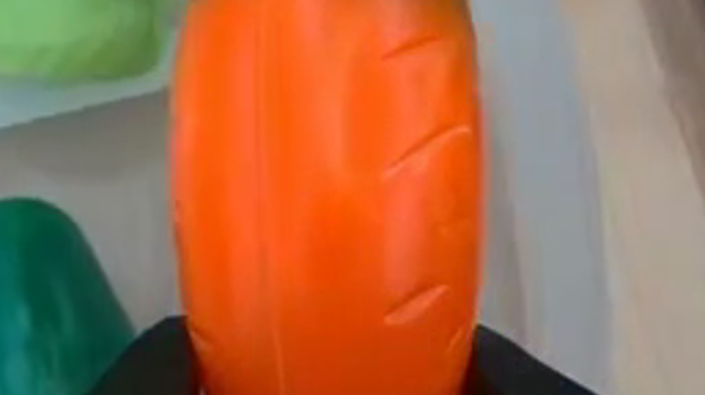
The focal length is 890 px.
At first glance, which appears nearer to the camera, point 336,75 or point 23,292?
point 336,75

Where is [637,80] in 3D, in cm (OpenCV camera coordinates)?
(5.9, -2.4, 19.3)

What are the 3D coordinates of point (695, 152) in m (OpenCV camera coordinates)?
(0.069, -0.009, 0.189)

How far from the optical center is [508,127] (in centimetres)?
18.5

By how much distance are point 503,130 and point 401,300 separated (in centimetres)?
9.9

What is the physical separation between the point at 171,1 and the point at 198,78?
0.194ft

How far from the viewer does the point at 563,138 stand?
0.612ft

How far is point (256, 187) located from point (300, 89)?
0.44 inches

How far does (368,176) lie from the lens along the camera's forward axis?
91 mm

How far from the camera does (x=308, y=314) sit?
9.1 centimetres

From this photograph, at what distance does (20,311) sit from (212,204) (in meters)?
0.046

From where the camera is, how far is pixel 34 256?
5.05 inches

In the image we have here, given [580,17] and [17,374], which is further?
[580,17]

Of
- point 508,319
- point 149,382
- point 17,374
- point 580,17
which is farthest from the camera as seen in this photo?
point 580,17

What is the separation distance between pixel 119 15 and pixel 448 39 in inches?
2.68

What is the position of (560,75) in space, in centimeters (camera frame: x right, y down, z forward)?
(4.2, -2.5, 19.0)

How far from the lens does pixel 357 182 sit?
3.59 inches

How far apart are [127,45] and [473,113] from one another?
7.0 centimetres

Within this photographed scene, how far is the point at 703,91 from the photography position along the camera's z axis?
7.62 inches

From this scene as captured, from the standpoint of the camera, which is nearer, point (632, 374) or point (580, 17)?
point (632, 374)

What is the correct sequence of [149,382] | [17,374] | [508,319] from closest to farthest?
[149,382] → [17,374] → [508,319]

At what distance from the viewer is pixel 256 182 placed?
91 millimetres

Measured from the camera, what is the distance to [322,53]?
0.093 meters
